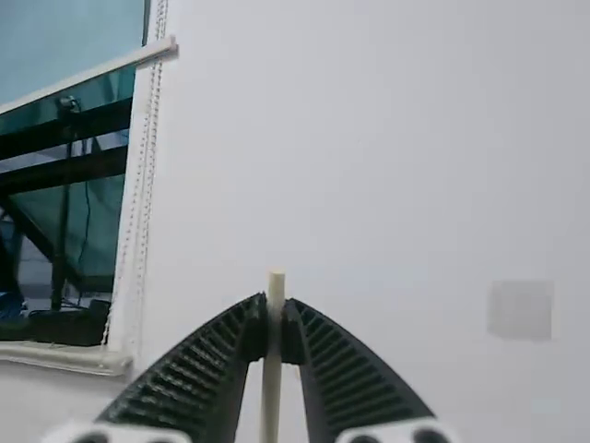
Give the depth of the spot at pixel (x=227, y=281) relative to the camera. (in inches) roughly 24.2in
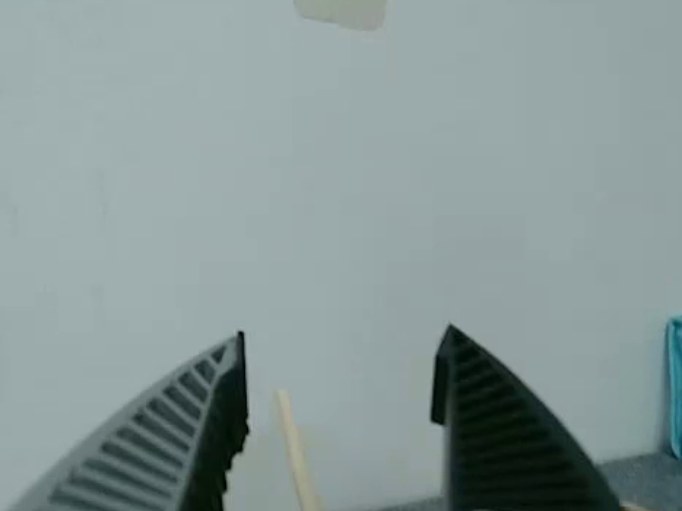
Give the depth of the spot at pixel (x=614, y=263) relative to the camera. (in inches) roughly 18.1in
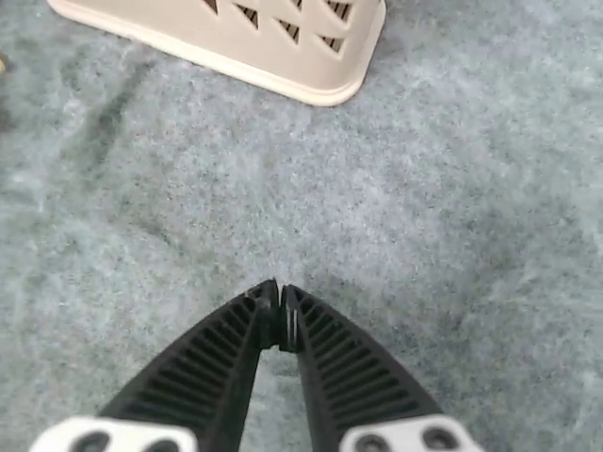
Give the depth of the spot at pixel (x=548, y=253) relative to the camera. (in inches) roughly 6.7in
